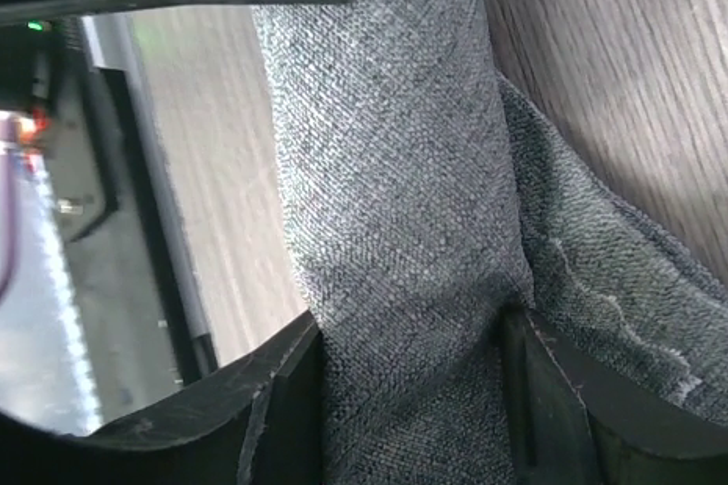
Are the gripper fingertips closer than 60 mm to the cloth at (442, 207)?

yes

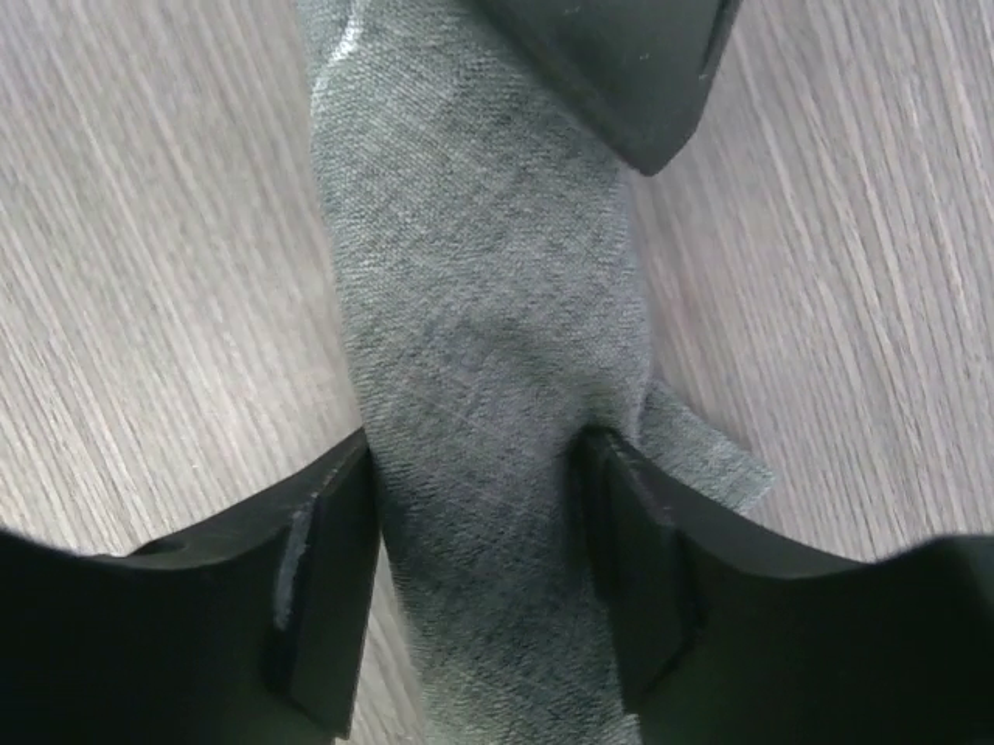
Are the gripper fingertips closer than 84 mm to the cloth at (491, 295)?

yes

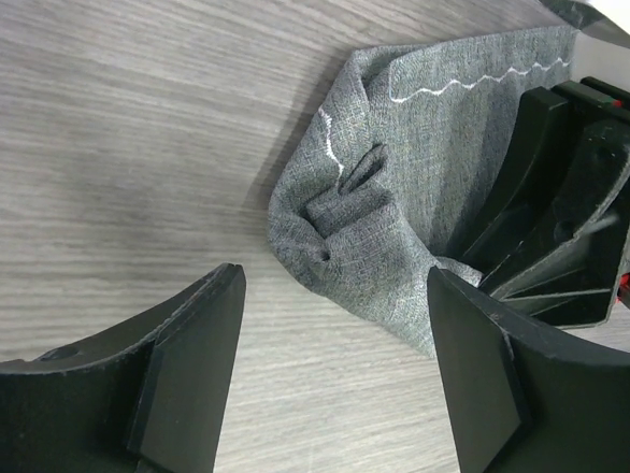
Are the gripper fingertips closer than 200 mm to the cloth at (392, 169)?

yes

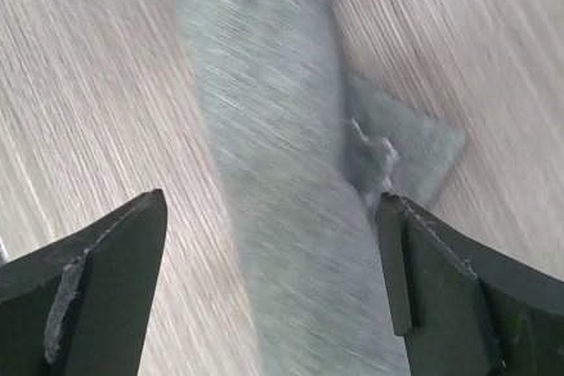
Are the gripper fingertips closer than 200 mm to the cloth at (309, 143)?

yes

